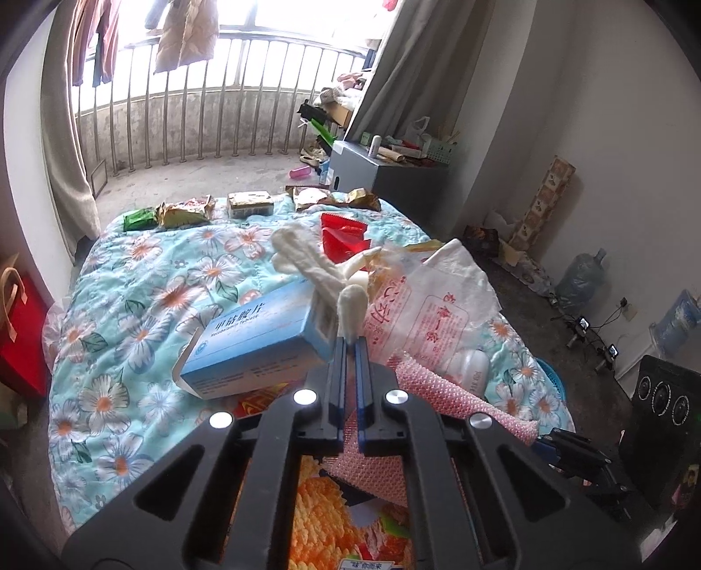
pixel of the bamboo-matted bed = not in view
bed position in the image = [144, 280]
distance from camera to the spot at pixel [332, 176] = 1.34 m
